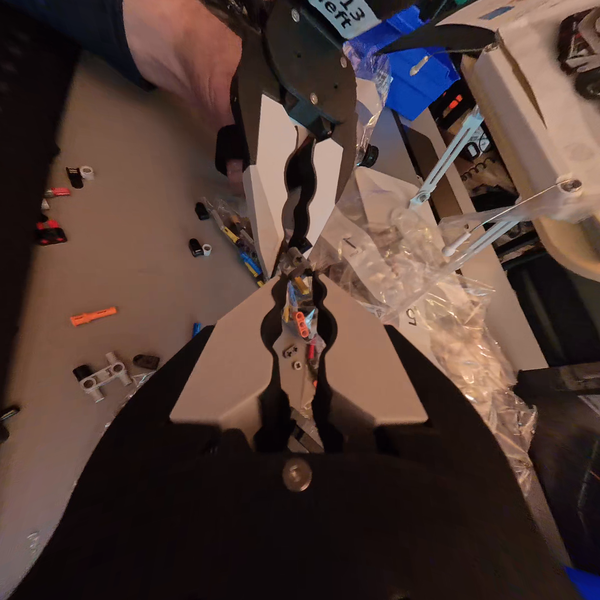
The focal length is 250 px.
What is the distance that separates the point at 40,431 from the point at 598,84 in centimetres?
47.7

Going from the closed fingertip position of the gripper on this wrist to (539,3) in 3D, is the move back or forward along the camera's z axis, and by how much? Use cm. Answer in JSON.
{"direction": "forward", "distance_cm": 13.3}

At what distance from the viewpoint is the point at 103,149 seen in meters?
0.220

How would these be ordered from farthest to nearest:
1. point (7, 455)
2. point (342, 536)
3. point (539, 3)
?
point (539, 3) > point (7, 455) > point (342, 536)

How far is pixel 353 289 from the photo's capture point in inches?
10.19

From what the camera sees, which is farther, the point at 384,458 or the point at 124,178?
the point at 124,178

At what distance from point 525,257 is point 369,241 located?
118.2cm

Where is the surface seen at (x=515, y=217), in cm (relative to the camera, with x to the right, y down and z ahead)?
(19.8, -7.6, 23.2)

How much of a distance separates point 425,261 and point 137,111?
0.370 m

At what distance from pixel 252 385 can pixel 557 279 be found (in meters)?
1.364

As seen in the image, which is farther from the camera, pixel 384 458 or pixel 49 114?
pixel 49 114

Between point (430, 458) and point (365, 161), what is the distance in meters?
0.420

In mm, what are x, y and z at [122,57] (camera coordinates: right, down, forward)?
(-145, -197, 205)

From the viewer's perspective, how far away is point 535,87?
0.227m

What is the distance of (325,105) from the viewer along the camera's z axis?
16.4cm

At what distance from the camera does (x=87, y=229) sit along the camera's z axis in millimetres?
192

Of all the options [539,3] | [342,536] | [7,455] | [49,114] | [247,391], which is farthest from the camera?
[539,3]

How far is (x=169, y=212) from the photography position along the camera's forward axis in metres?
0.227

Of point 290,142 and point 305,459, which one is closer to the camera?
point 305,459

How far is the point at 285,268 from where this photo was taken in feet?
0.506

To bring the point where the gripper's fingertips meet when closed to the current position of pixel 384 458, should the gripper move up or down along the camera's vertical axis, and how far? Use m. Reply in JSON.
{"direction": "down", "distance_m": 0.048}

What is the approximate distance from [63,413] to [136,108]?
27.7 centimetres

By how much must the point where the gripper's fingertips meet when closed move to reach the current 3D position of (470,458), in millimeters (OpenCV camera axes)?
(37, 50, -97)

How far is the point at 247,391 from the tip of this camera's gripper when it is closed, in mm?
93

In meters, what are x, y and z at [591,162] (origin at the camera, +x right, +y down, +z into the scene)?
(0.229, -0.108, 0.198)

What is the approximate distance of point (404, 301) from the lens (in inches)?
9.93

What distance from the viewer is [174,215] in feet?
0.749
